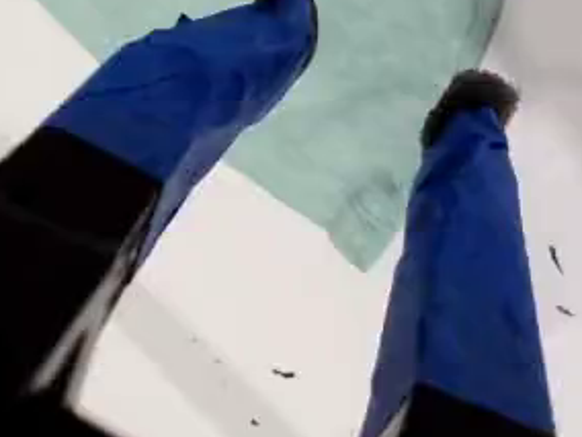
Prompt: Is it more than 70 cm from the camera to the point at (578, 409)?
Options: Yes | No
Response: No

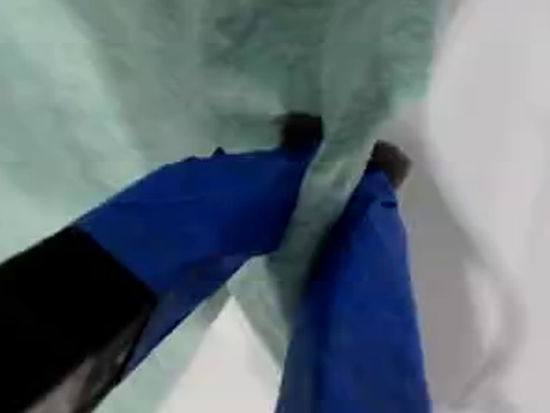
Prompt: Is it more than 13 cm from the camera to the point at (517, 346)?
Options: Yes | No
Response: Yes

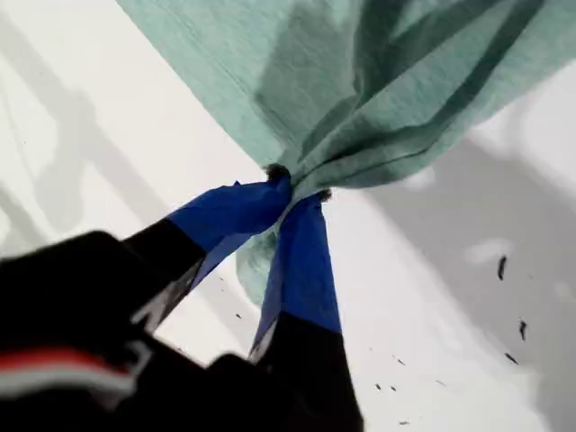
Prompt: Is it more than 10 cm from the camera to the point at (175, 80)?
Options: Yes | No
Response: Yes

